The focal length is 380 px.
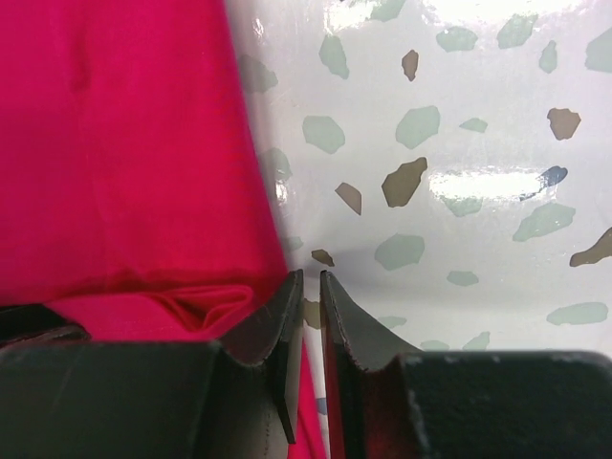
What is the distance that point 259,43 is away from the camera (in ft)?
0.401

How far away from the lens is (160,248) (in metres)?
0.149

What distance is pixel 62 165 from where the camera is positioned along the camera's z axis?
0.143m

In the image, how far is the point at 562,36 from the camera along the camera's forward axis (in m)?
0.108

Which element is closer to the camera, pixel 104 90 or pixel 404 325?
pixel 104 90

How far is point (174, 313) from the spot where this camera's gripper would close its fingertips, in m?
0.057

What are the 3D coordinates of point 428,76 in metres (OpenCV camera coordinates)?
(0.036, -0.050, 0.118)

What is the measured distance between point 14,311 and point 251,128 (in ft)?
0.440

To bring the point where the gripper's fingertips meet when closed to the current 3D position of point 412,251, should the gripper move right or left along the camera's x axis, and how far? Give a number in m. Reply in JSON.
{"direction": "right", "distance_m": 0.039}

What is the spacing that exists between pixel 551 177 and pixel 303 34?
9.4 cm

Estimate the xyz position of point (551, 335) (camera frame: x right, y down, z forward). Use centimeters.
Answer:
(9.6, 4.0, 15.1)

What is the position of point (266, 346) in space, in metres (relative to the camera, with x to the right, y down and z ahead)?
(-0.010, 0.022, 0.076)

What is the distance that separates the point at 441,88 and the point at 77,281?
16.3cm

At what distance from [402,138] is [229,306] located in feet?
0.292

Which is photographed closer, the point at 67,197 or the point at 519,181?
the point at 519,181

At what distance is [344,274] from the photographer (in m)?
0.155

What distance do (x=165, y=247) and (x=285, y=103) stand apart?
0.237 ft

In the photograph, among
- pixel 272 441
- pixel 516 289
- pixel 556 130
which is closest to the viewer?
pixel 272 441

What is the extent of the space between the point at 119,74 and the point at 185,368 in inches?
4.97

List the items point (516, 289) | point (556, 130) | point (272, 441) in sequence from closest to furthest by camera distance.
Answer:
point (272, 441)
point (556, 130)
point (516, 289)

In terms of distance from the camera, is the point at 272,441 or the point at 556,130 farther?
the point at 556,130

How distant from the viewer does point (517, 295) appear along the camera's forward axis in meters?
0.146

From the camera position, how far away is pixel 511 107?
0.118 metres

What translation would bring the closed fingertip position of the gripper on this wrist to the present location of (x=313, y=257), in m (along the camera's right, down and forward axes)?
(0.001, -0.009, 0.004)

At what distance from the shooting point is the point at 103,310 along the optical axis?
0.160 meters

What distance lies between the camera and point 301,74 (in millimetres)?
124

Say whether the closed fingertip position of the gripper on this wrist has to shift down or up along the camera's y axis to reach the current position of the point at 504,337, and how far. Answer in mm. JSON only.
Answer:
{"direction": "down", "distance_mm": 24}
